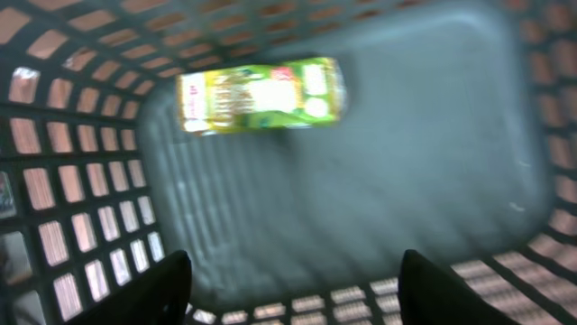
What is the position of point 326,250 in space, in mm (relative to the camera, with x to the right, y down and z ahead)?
(35, 84, 282)

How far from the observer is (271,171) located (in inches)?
11.20

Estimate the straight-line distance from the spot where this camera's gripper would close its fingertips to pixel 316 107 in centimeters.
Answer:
16.4

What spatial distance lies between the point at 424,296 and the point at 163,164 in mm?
274

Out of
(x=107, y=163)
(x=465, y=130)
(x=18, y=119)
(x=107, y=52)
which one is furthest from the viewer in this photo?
(x=465, y=130)

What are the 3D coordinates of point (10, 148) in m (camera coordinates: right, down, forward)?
(-0.162, -0.009, 0.168)

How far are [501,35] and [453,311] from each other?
28.6 cm

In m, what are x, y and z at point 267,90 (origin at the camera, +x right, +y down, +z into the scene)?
(-0.019, -0.060, 0.241)

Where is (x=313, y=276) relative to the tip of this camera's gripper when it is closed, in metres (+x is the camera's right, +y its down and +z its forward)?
(0.024, 0.075, 0.187)

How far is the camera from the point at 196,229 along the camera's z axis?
0.963 feet

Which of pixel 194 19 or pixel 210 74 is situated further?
pixel 210 74

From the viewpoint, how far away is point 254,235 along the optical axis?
28.8cm

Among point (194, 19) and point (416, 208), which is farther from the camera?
point (416, 208)

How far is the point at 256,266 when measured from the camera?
288 millimetres

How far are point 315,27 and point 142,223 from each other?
22.8cm

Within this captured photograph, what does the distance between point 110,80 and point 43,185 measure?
0.308ft

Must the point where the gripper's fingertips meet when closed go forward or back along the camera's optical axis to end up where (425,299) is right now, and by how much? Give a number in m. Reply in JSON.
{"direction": "back", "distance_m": 0.027}

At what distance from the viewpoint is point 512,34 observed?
0.25 metres

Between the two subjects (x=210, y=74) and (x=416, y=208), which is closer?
(x=210, y=74)

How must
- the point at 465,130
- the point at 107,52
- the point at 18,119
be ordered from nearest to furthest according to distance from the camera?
1. the point at 18,119
2. the point at 107,52
3. the point at 465,130

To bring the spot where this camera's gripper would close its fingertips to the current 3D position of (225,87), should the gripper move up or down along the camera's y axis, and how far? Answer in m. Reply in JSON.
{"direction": "up", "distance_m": 0.098}

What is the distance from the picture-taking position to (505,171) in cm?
26.5

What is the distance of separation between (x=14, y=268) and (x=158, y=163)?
14.3cm

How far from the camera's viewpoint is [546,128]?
245 millimetres

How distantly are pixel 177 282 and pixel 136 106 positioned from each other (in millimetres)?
235

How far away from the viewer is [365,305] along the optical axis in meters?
0.24

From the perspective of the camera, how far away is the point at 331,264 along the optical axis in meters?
0.28
